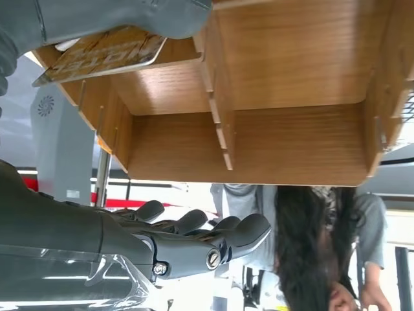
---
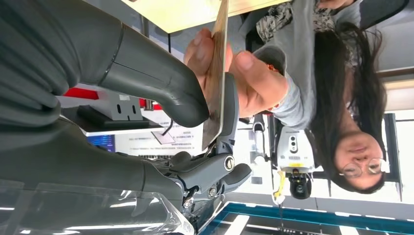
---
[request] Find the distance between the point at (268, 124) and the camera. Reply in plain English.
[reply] Looking through the camera, the point at (268, 124) is about 186.2 cm away.
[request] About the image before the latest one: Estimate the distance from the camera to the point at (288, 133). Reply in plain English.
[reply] The point at (288, 133) has a depth from the camera of 22.0 cm.
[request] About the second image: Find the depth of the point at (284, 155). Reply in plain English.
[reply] The photo places the point at (284, 155) at a depth of 175.9 cm.
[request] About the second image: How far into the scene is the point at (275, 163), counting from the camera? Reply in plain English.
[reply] The point at (275, 163) has a depth from the camera of 179.8 cm.
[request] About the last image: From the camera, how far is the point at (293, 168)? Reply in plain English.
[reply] The z-distance from the camera to the point at (293, 168) is 171.9 cm.
